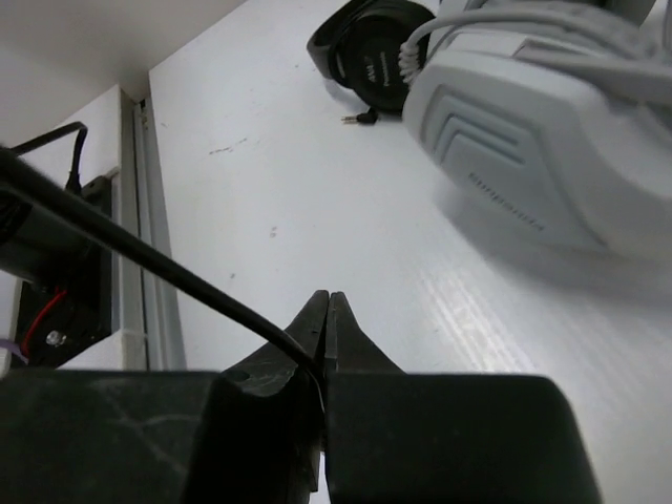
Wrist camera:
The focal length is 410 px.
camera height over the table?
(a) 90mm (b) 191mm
(b)
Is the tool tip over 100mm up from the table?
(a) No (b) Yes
(a)
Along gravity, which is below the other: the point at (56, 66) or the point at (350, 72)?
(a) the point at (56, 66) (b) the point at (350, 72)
(b)
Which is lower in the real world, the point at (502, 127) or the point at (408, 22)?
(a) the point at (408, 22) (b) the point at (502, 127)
(a)
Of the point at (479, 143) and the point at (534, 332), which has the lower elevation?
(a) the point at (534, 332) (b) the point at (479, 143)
(a)
